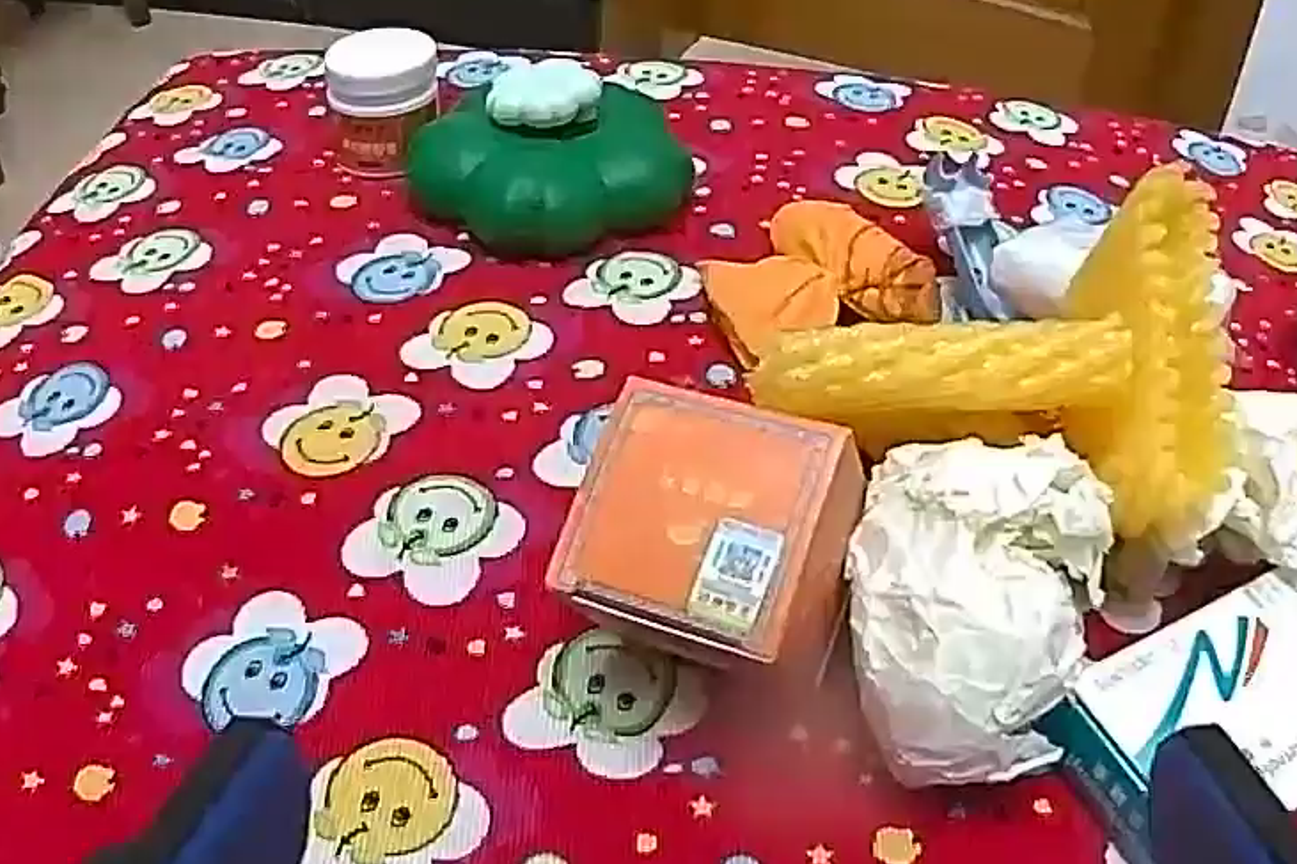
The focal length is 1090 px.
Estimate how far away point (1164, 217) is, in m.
0.22
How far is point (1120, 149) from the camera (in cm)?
43.7
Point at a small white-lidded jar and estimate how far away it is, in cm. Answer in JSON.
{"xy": [382, 98], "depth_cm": 34.7}
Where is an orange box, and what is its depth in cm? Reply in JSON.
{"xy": [710, 545], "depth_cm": 18.6}
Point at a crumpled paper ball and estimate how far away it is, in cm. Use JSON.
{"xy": [973, 612], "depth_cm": 18.5}
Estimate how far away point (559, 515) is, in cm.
25.4
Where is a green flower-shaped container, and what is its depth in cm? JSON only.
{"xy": [550, 169], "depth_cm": 33.3}
